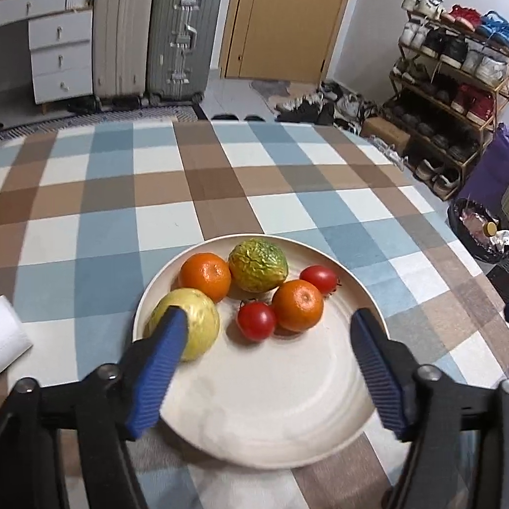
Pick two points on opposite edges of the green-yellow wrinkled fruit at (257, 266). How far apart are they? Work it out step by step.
Actual span: about 5.5 cm
Edge pixels: (230, 270), (287, 263)
Span in pixels = sqrt((287 - 230)^2 + (270 - 263)^2) = 57 px
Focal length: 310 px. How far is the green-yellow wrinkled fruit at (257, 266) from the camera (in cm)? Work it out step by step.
Distance from the camera = focal length * actual span / span in pixels = 310 * 5.5 / 57 = 29.9 cm
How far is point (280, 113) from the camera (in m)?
2.02
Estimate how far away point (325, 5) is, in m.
2.06
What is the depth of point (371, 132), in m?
1.83
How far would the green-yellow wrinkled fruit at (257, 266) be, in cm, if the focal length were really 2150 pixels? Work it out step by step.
Distance from the camera = focal length * actual span / span in pixels = 2150 * 5.5 / 57 = 207.5 cm
